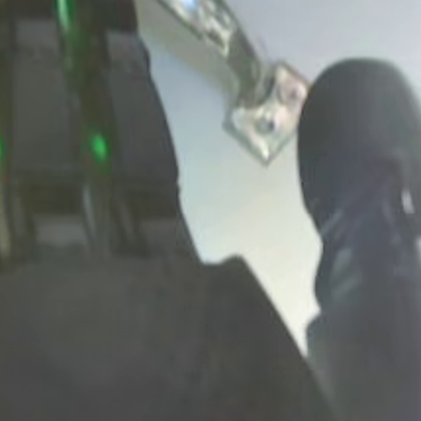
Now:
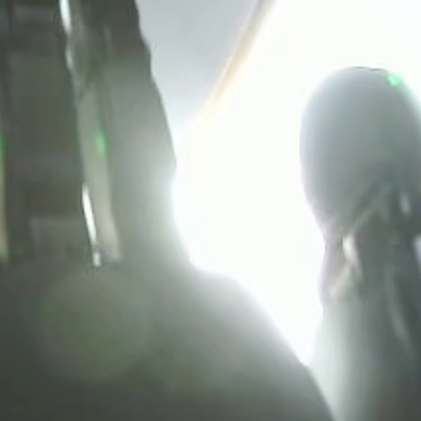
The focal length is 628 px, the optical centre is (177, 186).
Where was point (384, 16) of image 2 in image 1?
out of view
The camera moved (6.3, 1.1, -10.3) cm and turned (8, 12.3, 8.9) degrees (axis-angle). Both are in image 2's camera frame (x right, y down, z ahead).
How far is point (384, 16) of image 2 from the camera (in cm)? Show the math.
In image 1: out of view, so can't triangulate
Depth by eye ~ 61.8 cm
